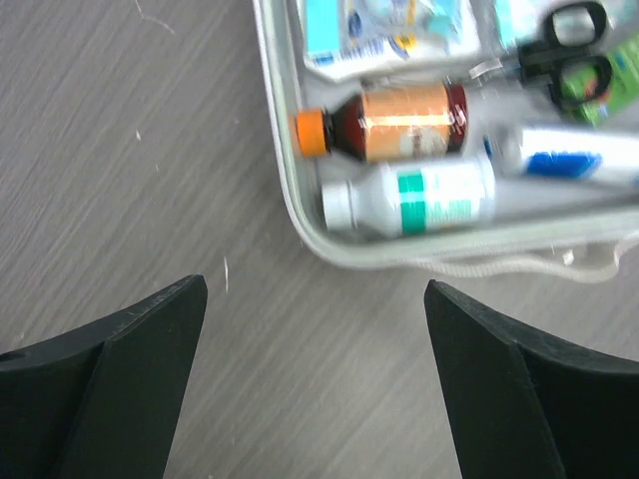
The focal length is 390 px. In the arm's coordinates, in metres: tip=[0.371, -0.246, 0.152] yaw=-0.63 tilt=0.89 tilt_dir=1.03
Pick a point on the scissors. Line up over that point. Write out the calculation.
Scissors: pixel (542, 60)
Spot straight below the gripper: (336, 266)
Error right in the image ≈ 0.124 m
Error up in the image ≈ 0.127 m
Image right, in the arm's axes = (cos(yaw), sin(yaw)) = (cos(-0.63), sin(-0.63)) = (0.808, -0.589)
Image up, in the arm's axes = (-sin(yaw), cos(yaw)) = (0.589, 0.808)
Move = error right · image right + error up · image up = 0.124 · (0.808, -0.589) + 0.127 · (0.589, 0.808) = (0.175, 0.030) m
New position = tip + move = (0.371, -0.246) + (0.175, 0.030) = (0.546, -0.216) m
Length of the move = √(0.175² + 0.030²) = 0.178 m
Lined up before the move (within 0.02 m)? 0.178 ≥ 0.02, so no
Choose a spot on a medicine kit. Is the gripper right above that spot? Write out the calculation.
Medicine kit: pixel (460, 160)
Spot straight below the gripper: (336, 266)
Error right in the image ≈ 0.076 m
Error up in the image ≈ 0.066 m
Image right, in the arm's axes = (cos(yaw), sin(yaw)) = (cos(-0.63), sin(-0.63)) = (0.808, -0.589)
Image up, in the arm's axes = (-sin(yaw), cos(yaw)) = (0.589, 0.808)
Move = error right · image right + error up · image up = 0.076 · (0.808, -0.589) + 0.066 · (0.589, 0.808) = (0.100, 0.009) m
New position = tip + move = (0.371, -0.246) + (0.100, 0.009) = (0.471, -0.237) m
Length of the move = √(0.100² + 0.009²) = 0.100 m
Lined up (within 0.02 m)? 0.100 ≥ 0.02, so no
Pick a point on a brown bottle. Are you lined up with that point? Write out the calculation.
Brown bottle: pixel (413, 122)
Spot straight below the gripper: (336, 266)
Error right in the image ≈ 0.046 m
Error up in the image ≈ 0.086 m
Image right, in the arm's axes = (cos(yaw), sin(yaw)) = (cos(-0.63), sin(-0.63)) = (0.808, -0.589)
Image up, in the arm's axes = (-sin(yaw), cos(yaw)) = (0.589, 0.808)
Move = error right · image right + error up · image up = 0.046 · (0.808, -0.589) + 0.086 · (0.589, 0.808) = (0.088, 0.042) m
New position = tip + move = (0.371, -0.246) + (0.088, 0.042) = (0.459, -0.204) m
Length of the move = √(0.088² + 0.042²) = 0.098 m
Lined up (within 0.02 m)? 0.098 ≥ 0.02, so no
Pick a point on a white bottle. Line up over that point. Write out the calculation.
White bottle: pixel (411, 199)
Spot straight below the gripper: (336, 266)
Error right in the image ≈ 0.046 m
Error up in the image ≈ 0.042 m
Image right, in the arm's axes = (cos(yaw), sin(yaw)) = (cos(-0.63), sin(-0.63)) = (0.808, -0.589)
Image up, in the arm's axes = (-sin(yaw), cos(yaw)) = (0.589, 0.808)
Move = error right · image right + error up · image up = 0.046 · (0.808, -0.589) + 0.042 · (0.589, 0.808) = (0.062, 0.007) m
New position = tip + move = (0.371, -0.246) + (0.062, 0.007) = (0.433, -0.239) m
Length of the move = √(0.062² + 0.007²) = 0.062 m
Lined up before the move (within 0.02 m)? 0.062 ≥ 0.02, so no
